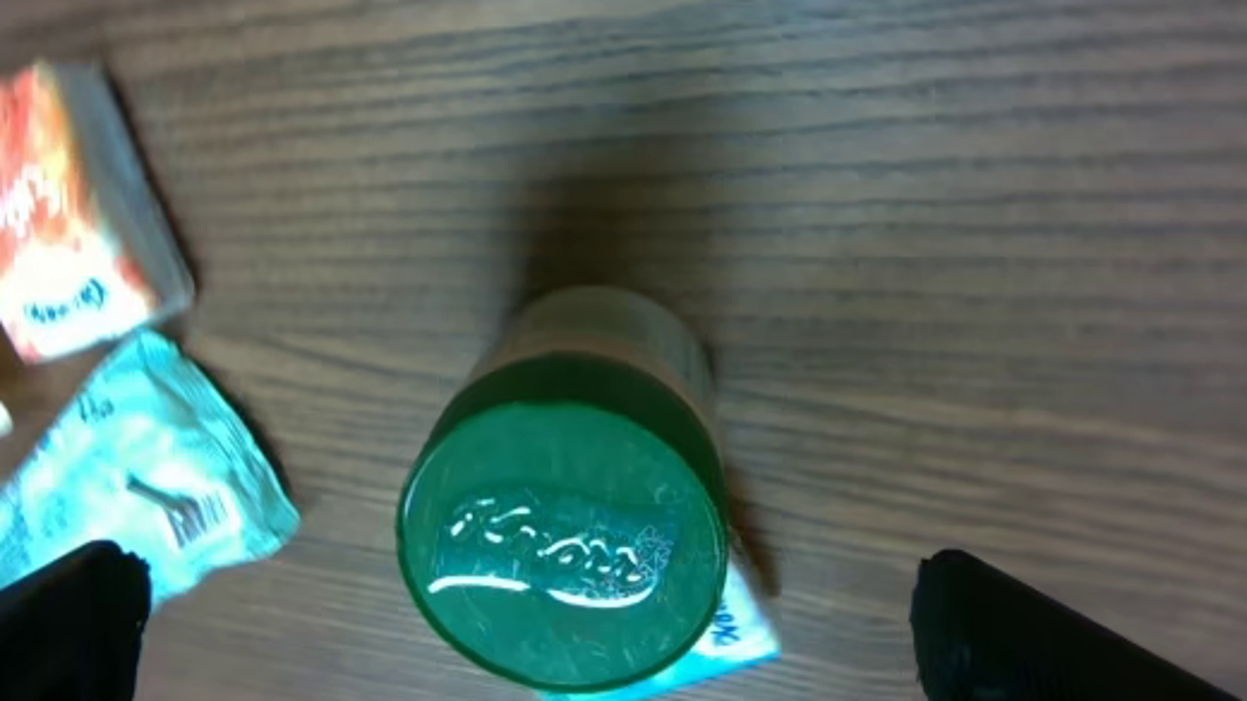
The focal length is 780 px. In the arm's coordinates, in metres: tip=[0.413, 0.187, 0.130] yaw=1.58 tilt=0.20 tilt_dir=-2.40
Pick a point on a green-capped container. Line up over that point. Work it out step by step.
Green-capped container: at (564, 498)
Where the gripper would land: (578, 439)
Error right in the image ≈ -0.001 m
Error up in the image ≈ -0.009 m
Image right, in the arm's axes = (cos(yaw), sin(yaw)) = (cos(1.58), sin(1.58)) = (-0.009, 1.000)
Image up, in the arm's axes = (-sin(yaw), cos(yaw)) = (-1.000, -0.009)
Move = error right × image right + error up × image up = -0.001 × (-0.009, 1.000) + (-0.009) × (-1.000, -0.009) = (0.009, -0.001) m
Goal = tip + move = (0.413, 0.187) + (0.009, -0.001) = (0.422, 0.186) m
Distance to move = √(0.009² + (-0.001)²) = 0.009 m
Lined up already (within 0.02 m)? 0.009 < 0.02, so yes
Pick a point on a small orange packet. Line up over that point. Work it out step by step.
Small orange packet: at (27, 152)
Where the gripper would land: (578, 439)
Error right in the image ≈ -0.156 m
Error up in the image ≈ 0.040 m
Image right, in the arm's axes = (cos(yaw), sin(yaw)) = (cos(1.58), sin(1.58)) = (-0.009, 1.000)
Image up, in the arm's axes = (-sin(yaw), cos(yaw)) = (-1.000, -0.009)
Move = error right × image right + error up × image up = -0.156 × (-0.009, 1.000) + 0.040 × (-1.000, -0.009) = (-0.039, -0.156) m
Goal = tip + move = (0.413, 0.187) + (-0.039, -0.156) = (0.374, 0.031) m
Distance to move = √((-0.039)² + (-0.156)²) = 0.161 m
Lined up already (within 0.02 m)? 0.161 ≥ 0.02, so no
